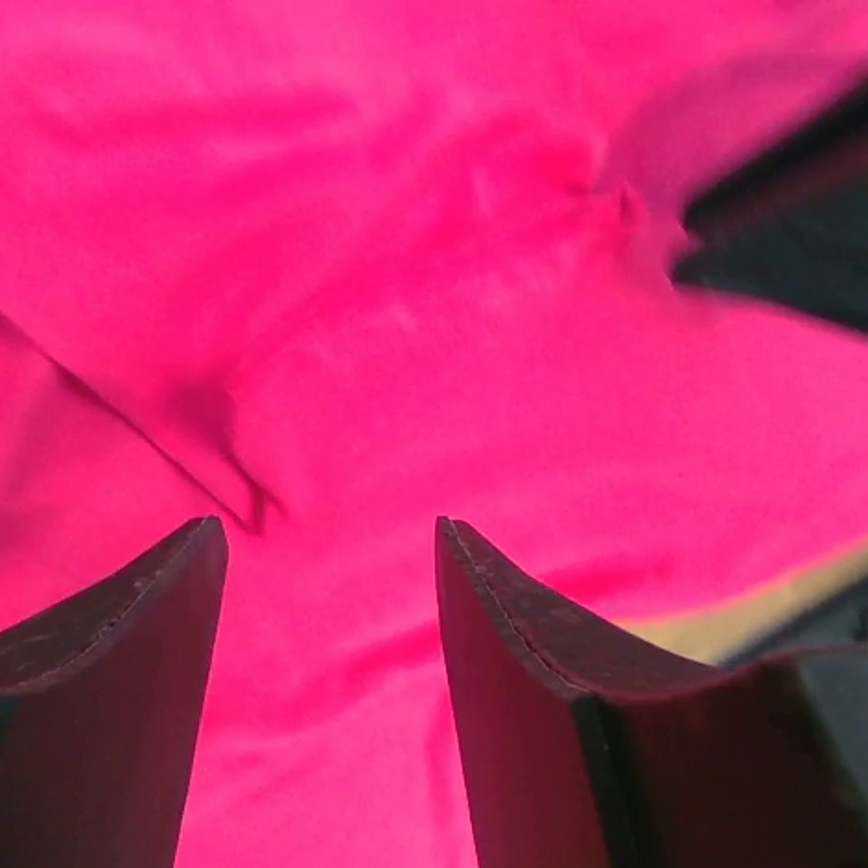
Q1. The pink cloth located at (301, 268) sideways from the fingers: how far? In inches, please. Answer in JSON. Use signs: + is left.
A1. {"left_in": 0.4}

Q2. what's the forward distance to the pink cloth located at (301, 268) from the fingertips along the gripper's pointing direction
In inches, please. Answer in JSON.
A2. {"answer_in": 3.4}

